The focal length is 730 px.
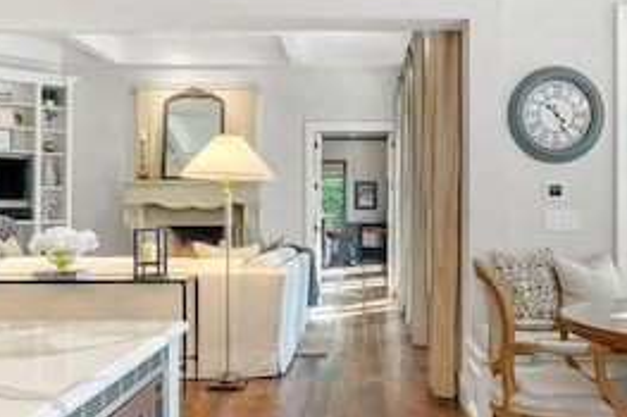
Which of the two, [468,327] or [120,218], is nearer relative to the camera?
[468,327]

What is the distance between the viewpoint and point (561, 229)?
428cm

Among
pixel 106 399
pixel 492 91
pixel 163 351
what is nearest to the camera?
pixel 106 399

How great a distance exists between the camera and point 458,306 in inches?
177

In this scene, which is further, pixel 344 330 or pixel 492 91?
pixel 344 330

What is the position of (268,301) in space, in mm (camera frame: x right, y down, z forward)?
(-288, 615, 4873)

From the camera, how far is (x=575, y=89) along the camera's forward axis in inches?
168

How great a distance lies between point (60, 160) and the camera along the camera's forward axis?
341 inches

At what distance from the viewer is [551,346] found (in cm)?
288

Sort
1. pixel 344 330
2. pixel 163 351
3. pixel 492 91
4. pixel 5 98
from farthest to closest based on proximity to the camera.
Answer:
pixel 5 98, pixel 344 330, pixel 492 91, pixel 163 351

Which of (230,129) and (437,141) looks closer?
(437,141)

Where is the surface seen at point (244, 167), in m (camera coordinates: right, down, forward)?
(-0.43, -0.26, 4.73)

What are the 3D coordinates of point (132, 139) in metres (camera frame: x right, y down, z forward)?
(-2.14, -0.83, 8.89)

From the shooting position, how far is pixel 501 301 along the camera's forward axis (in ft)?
9.45

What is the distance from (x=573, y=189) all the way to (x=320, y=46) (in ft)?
12.8

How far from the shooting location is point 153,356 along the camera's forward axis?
1.95 meters

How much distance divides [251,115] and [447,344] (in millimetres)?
4963

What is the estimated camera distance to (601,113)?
425cm

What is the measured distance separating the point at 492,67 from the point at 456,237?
1057 mm

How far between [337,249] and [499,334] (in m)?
10.6

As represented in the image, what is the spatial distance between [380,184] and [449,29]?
32.4 feet

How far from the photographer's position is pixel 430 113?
500 centimetres

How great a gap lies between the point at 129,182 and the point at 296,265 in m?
3.82
